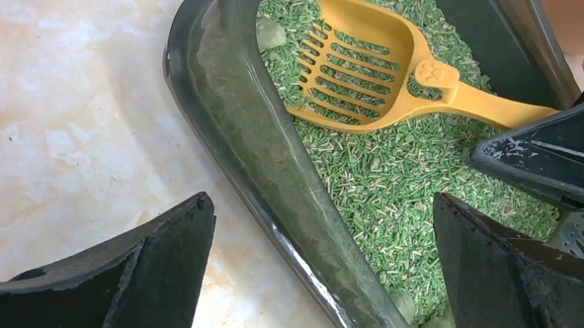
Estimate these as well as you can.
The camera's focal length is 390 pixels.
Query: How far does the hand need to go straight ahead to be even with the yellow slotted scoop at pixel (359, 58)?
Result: Around 16.7 centimetres to go.
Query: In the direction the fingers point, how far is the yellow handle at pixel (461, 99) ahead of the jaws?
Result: The yellow handle at pixel (461, 99): 11.4 centimetres.
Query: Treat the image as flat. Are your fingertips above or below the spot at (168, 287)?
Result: The fingertips appear above the spot at (168, 287) in the image.
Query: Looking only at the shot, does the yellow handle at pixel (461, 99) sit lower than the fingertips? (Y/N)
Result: N.
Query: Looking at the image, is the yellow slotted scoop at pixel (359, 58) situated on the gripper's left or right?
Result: I'm going with right.
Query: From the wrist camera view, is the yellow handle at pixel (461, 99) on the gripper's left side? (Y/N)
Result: N
